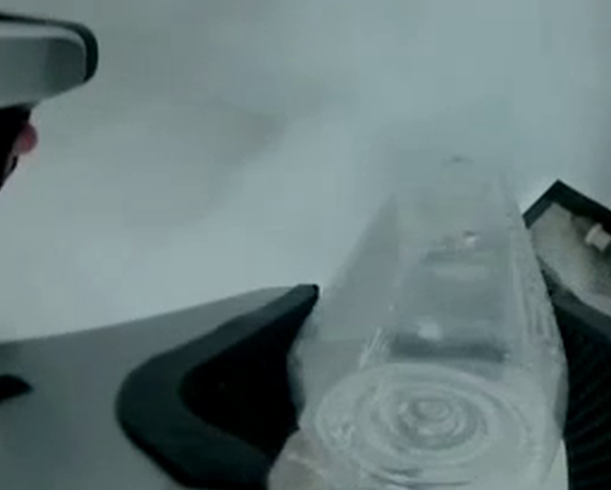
In terms of distance to the camera, between the spot at (540, 60) and the spot at (383, 29) the larger belongs to the spot at (540, 60).
Going straight from the spot at (249, 283) to the spot at (442, 84) covers 35.3cm.
Measured from the camera, the closer of the spot at (337, 192) and the spot at (215, 178) is the spot at (215, 178).
